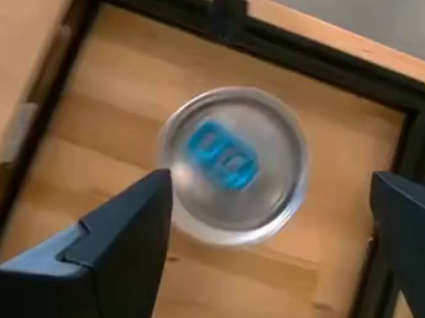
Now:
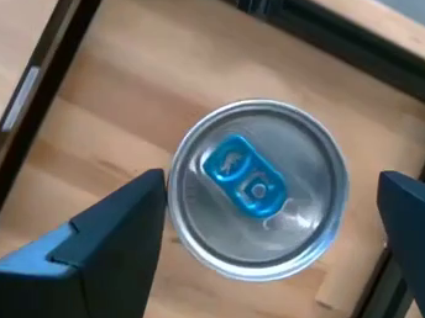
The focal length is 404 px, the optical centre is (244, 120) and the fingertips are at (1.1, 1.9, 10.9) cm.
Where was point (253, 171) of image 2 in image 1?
[229, 149]
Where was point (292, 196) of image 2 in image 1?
[262, 169]
